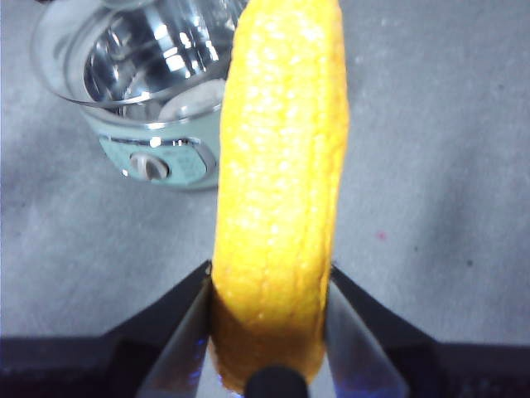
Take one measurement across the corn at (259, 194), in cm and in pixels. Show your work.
True size: about 3.3 cm
Opposite edges: (218, 192), (337, 200)
Size in the image = sqrt((337 - 218)^2 + (200 - 192)^2) = 119 px
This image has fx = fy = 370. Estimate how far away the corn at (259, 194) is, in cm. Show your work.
Depth = focal length * true size / size in the image = 370 * 3.3 / 119 = 10.3 cm
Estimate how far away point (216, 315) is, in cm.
10.9
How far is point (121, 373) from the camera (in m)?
0.058
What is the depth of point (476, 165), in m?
0.434
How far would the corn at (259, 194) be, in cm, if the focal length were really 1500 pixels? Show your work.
Depth = focal length * true size / size in the image = 1500 * 3.3 / 119 = 41.6 cm
